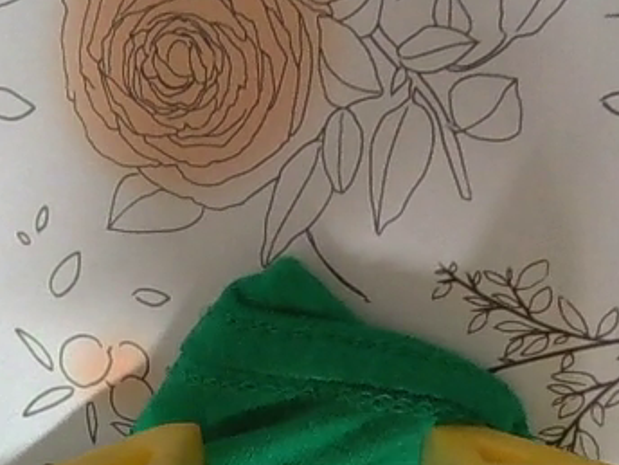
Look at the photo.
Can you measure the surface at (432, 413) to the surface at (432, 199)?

29 millimeters

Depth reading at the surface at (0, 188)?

110 millimeters

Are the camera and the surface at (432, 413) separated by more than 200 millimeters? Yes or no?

no

